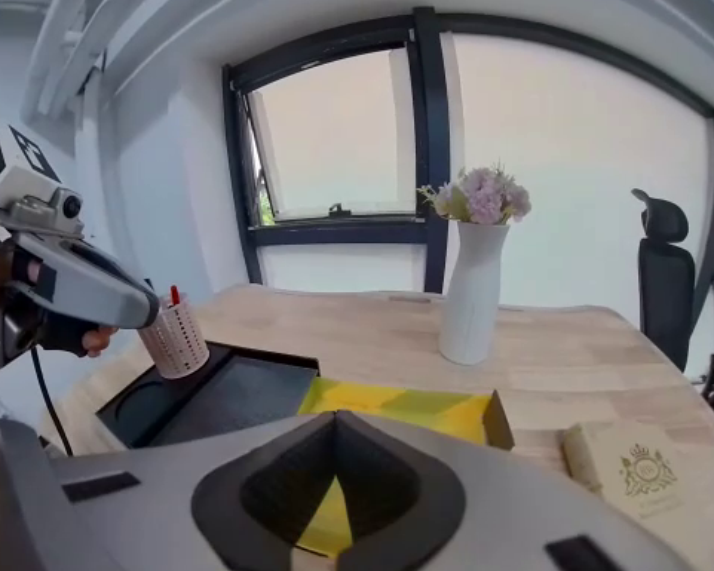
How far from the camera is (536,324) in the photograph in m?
0.47

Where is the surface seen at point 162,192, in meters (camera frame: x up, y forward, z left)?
(0.382, 0.661, 0.744)

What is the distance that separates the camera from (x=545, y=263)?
2.700ft

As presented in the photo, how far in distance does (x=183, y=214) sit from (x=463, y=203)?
3.257ft

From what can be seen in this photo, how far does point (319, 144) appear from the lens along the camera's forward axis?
3.331ft

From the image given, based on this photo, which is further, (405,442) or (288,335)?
(288,335)

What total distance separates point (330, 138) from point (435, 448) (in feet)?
3.99

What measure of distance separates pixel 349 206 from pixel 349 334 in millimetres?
835

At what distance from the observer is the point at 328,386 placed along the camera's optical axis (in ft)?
0.94

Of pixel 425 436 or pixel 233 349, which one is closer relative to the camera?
pixel 425 436

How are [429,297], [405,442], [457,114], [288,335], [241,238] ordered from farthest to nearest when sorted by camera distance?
[241,238], [457,114], [429,297], [288,335], [405,442]

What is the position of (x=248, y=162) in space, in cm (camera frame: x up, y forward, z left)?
(65.3, 101.7, 55.0)

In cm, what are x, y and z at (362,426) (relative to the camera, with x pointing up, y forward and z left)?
(-6.3, 8.9, -0.4)

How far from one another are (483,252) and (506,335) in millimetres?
249

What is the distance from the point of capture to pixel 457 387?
1.049 ft

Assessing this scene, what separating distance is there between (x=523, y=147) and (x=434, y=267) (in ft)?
2.04

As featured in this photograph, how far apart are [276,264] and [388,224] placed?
641mm

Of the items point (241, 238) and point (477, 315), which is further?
point (241, 238)

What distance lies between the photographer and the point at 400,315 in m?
0.55

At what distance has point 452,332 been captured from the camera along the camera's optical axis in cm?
37.0

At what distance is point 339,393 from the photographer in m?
0.29

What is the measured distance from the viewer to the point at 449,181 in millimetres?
766

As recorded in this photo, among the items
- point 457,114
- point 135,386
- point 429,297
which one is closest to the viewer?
point 135,386
